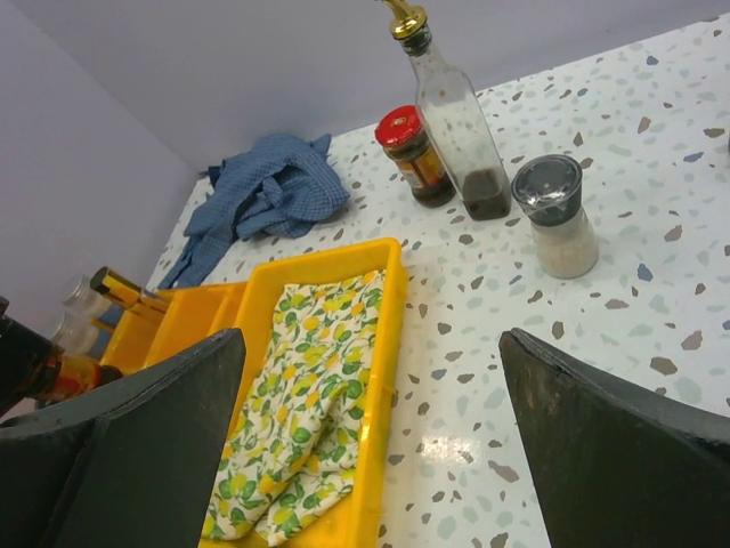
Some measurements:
| lens-to-spot at <63, 289> distance (inches) | 32.6 |
| the spot at <663, 223> camera distance (inches) | 18.5 |
| the spot at <562, 363> camera distance (inches) | 4.1 |
